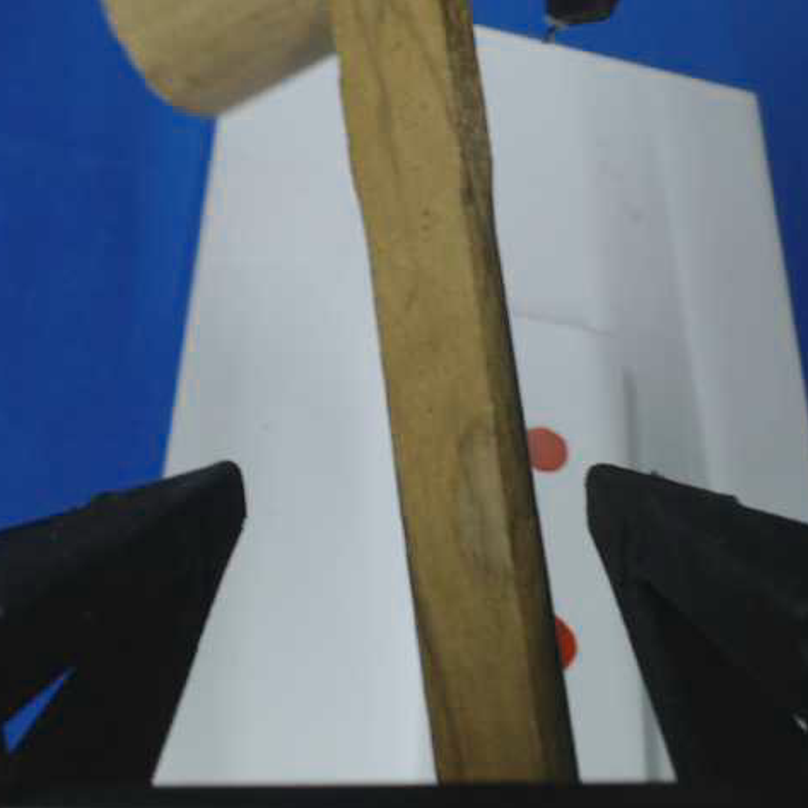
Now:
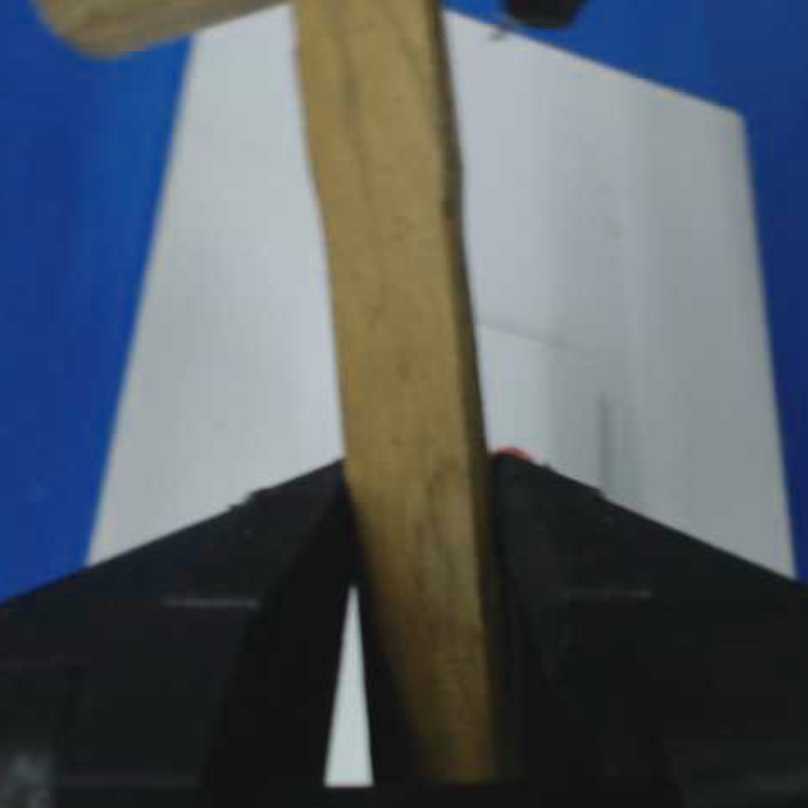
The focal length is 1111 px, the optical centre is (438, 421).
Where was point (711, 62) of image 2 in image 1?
[728, 47]
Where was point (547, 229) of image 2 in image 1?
[574, 220]
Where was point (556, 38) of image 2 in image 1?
[574, 37]
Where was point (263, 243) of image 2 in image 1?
[304, 252]
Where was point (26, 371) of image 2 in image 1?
[93, 384]
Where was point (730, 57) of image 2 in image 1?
[747, 41]
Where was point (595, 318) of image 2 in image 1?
[625, 301]
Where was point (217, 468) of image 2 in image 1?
[272, 462]
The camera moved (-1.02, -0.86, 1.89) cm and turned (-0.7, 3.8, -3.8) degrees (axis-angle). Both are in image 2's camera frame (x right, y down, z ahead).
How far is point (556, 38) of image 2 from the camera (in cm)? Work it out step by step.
Same point in image 1: (574, 37)
Lens distortion: small
Corrected for the turn = (574, 37) rotated by (0.7, -3.8, 3.8) degrees = (526, 32)
Shift in x = 526 - 556 = -30 px
Pixels from centre = 526 - 438 = 88 px
Depth = (focal length * move right - pixels from centre * move ahead) / shift = (1111 * (-1.02) - 88 * 1.89) / (-30) = (-1133.22 - 166.32) / (-30) = -1299.54 / (-30) = 43.3 cm
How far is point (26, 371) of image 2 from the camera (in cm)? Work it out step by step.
Same point in image 1: (93, 384)
Lens distortion: small
Corrected for the turn = (93, 384) rotated by (0.7, -3.8, 3.8) degrees = (14, 344)
Shift in y = 344 - 371 = -27 px
Pixels from centre = 344 - 421 = -77 px
Depth = (focal length * move down - pixels from centre * move ahead) / shift = (1111 * (-0.86) - (-77) * 1.89) / (-27) = (-955.46 - (-145.53)) / (-27) = -809.93 / (-27) = 30.0 cm
